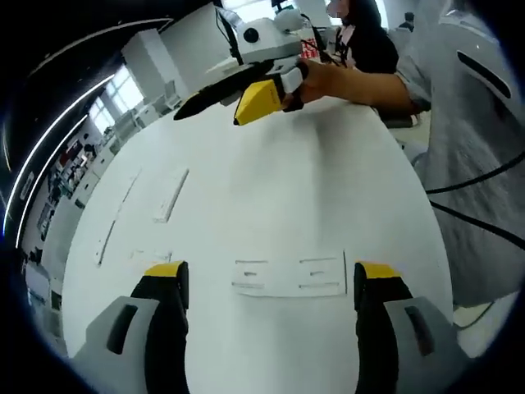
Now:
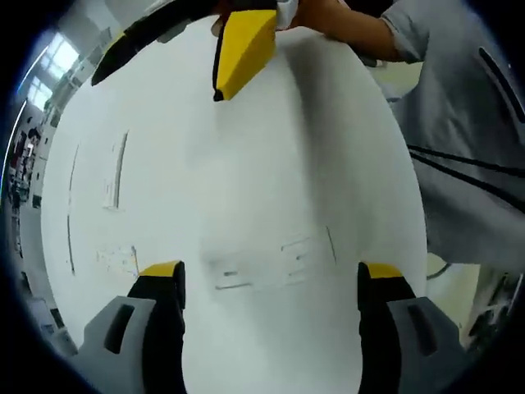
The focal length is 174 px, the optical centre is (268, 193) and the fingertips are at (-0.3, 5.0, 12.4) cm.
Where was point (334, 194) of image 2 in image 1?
[347, 221]
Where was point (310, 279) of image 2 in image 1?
[323, 295]
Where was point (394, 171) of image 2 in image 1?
[408, 202]
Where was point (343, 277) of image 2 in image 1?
[351, 292]
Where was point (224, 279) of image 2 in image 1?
[244, 283]
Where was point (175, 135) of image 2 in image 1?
[227, 174]
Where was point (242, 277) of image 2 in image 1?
[260, 282]
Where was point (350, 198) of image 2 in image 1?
[362, 224]
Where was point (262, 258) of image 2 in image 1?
[281, 269]
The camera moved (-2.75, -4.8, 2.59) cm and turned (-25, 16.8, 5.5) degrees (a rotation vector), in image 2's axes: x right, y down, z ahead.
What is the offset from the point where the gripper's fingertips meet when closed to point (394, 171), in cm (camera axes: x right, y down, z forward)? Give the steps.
Match in image 1: (408, 202)
Lens distortion: too large to triangulate
Depth: about 14.3 cm
Right of the camera: about 12.9 cm
Down from the camera: about -2.2 cm
Offset = (right, down, depth) - fingertips = (12.9, -2.2, 14.3) - (-0.3, 5.0, 12.4) = (13.2, -7.2, 1.9) cm
Between the fingers? no
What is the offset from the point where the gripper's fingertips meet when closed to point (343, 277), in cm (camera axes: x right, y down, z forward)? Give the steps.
Match in image 1: (351, 292)
Lens distortion: too large to triangulate
Depth: about 13.0 cm
Right of the camera: about 6.5 cm
Down from the camera: about 7.4 cm
Offset = (right, down, depth) - fingertips = (6.5, 7.4, 13.0) - (-0.3, 5.0, 12.4) = (6.8, 2.4, 0.6) cm
Between the fingers? no
